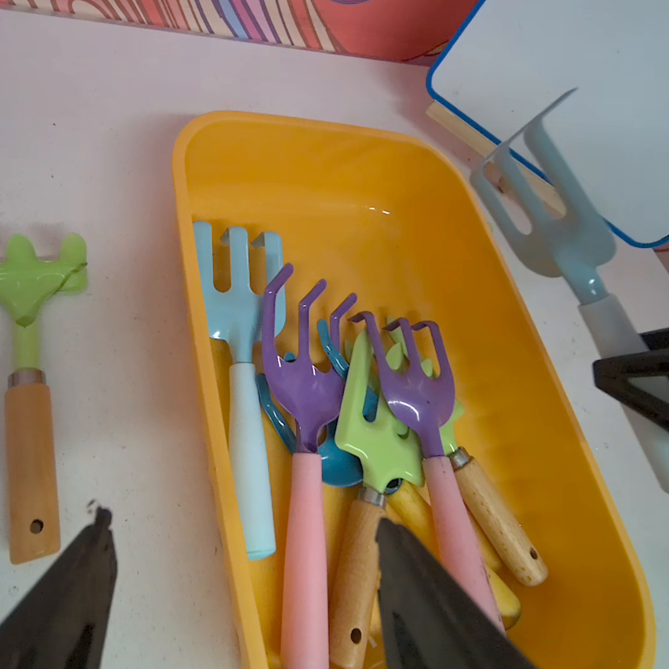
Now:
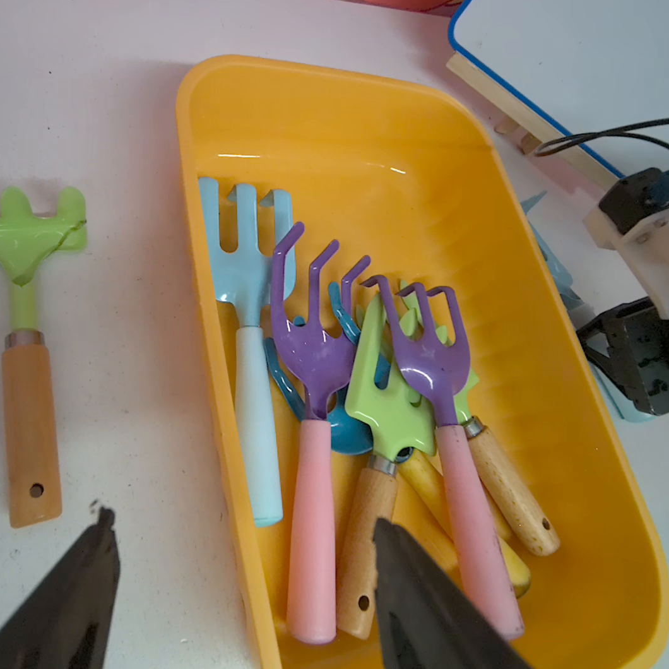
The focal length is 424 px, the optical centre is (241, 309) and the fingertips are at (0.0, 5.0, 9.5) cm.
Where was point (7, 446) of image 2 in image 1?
[9, 483]
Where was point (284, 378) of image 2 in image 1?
[276, 412]
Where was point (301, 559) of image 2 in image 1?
[294, 592]
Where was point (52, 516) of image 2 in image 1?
[50, 552]
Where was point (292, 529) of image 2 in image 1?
[285, 562]
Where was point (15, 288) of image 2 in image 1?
[18, 328]
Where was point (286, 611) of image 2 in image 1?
[280, 645]
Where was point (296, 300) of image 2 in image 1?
[286, 336]
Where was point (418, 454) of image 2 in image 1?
[407, 486]
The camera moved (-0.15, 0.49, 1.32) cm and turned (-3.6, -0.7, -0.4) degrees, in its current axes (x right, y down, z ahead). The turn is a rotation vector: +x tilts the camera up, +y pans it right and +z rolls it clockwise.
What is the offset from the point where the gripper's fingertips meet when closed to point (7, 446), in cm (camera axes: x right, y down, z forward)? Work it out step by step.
Same point in image 1: (9, 483)
Lens distortion: small, but non-square pixels can throw off triangulation
Estimated depth: about 20.2 cm
Right of the camera: about -11.1 cm
Down from the camera: about 6.1 cm
Offset = (right, down, depth) - fingertips = (-11.1, 6.1, 20.2) - (0.0, 5.0, 9.5) = (-11.1, 1.1, 10.7) cm
Between the fingers? no
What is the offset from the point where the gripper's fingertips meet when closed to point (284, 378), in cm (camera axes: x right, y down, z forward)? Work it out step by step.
Same point in image 1: (276, 412)
Lens distortion: small
Without the rotation = (276, 412) rotated by (3.6, 0.7, 0.4) degrees = (280, 385)
Parallax in y = 385 - 378 = 7 px, too small to triangulate
Estimated depth: about 26.0 cm
Right of the camera: about 2.7 cm
Down from the camera: about 4.0 cm
Offset = (right, down, depth) - fingertips = (2.7, 4.0, 26.0) - (0.0, 5.0, 9.5) = (2.7, -1.0, 16.5) cm
Between the fingers? no
